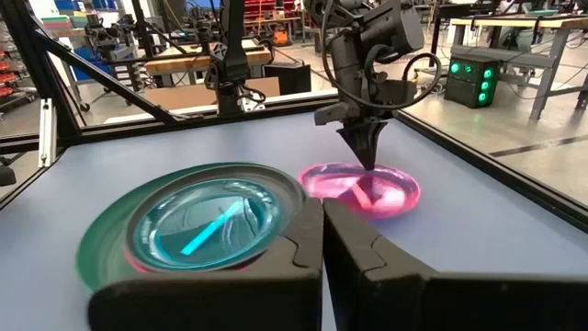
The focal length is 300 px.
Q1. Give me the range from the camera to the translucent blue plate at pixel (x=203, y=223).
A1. The translucent blue plate at pixel (x=203, y=223) sits about 339 millimeters away.

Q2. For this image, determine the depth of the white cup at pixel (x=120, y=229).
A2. I don't see the white cup anywhere in the frame.

